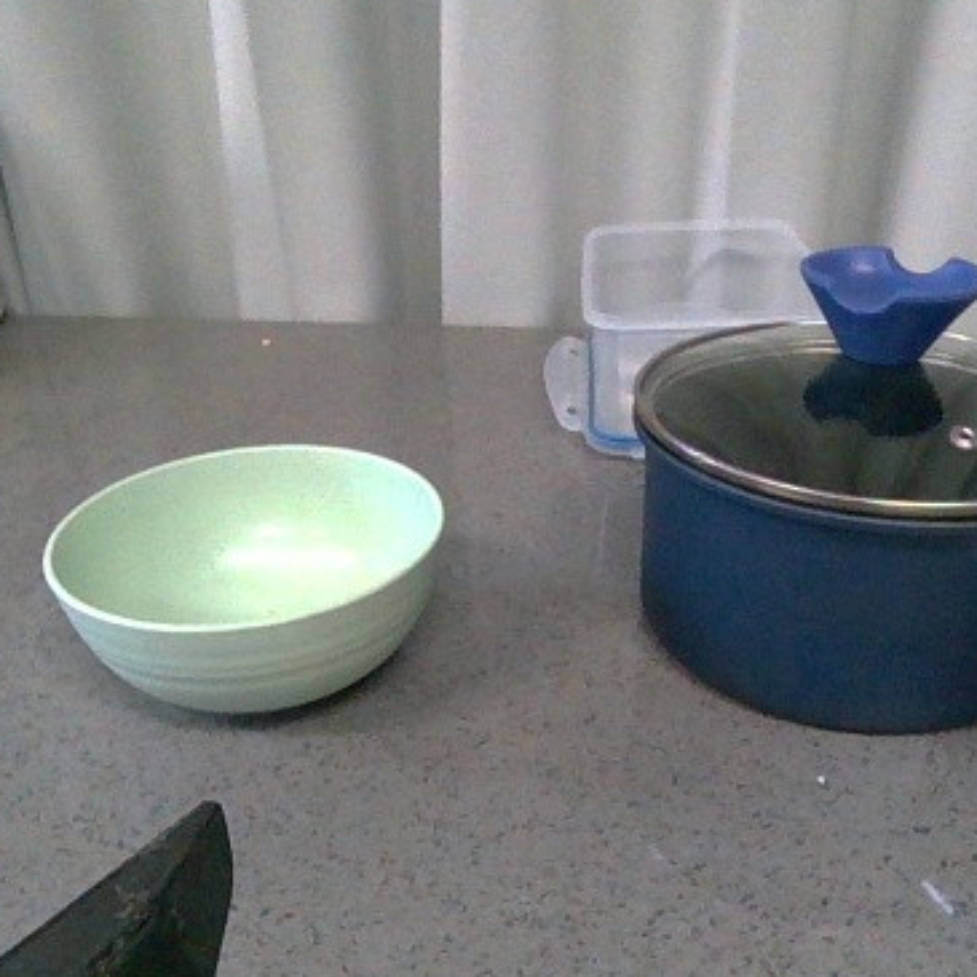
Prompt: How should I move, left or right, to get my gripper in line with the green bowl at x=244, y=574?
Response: left

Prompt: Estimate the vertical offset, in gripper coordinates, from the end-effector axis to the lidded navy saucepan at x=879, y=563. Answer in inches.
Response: down by 3.2

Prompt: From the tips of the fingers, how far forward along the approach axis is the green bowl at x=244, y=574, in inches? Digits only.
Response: 11.5

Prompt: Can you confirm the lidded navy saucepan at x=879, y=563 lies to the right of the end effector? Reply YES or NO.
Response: YES

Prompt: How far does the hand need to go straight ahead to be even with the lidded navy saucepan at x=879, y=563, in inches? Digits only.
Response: 8.0

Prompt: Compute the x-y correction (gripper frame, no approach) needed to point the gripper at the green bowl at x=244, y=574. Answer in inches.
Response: left by 5.2, then down by 5.3

